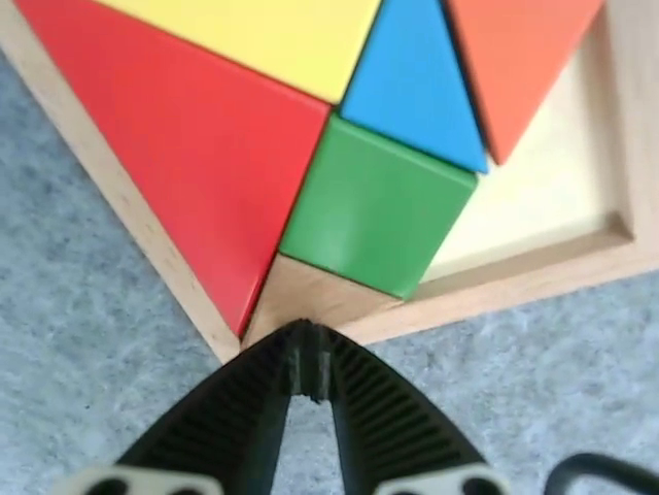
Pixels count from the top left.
Picture this frame reflected across its horizontal center line. On which side of the big red triangle at (213,139), right or left, does the blue triangle at (406,95) land?
Answer: Right.
Which side of the green square, left or right in the camera view, faces away from the big red triangle at (213,139)?
Answer: Right.
If the frame stays fixed, which way must the picture move to put the square wooden tray at (559,221) in the centre, left or right?
Answer: Left.
If the image were rotated a full 360 degrees, which side would the square wooden tray at (559,221) be on, left or right?
Answer: Right.
With pixel rows counted downward from the top edge, which has the smaller row number, the blue triangle at (406,95) or the green square?
Answer: The blue triangle.
